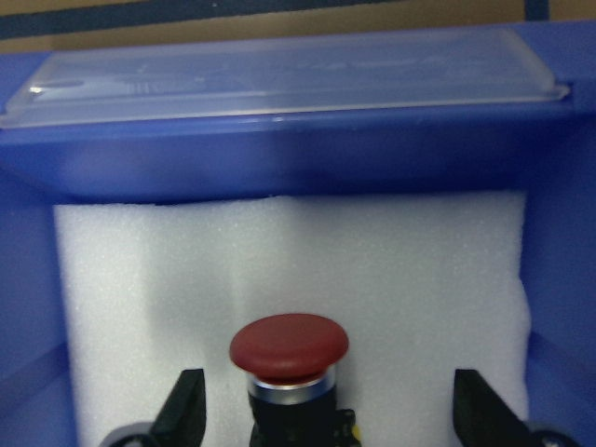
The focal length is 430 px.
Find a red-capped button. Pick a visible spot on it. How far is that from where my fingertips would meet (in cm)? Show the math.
Where the fingertips would meet: at (333, 379), depth ≈ 16.0 cm
Red-capped button: at (289, 348), depth ≈ 14.9 cm
Forward = object depth - fingertip depth = 14.9 - 16.0 = -1.1 cm
Right of the fingertips ≈ -1.6 cm
Down from the fingertips ≈ -1.5 cm
Distance = √(forward² + right² + down²) = √((-1.1)² + (-1.6)² + (-1.5)²) = 2.5 cm
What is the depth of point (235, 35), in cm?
18.5
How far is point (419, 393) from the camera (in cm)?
18.2
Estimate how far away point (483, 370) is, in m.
0.180
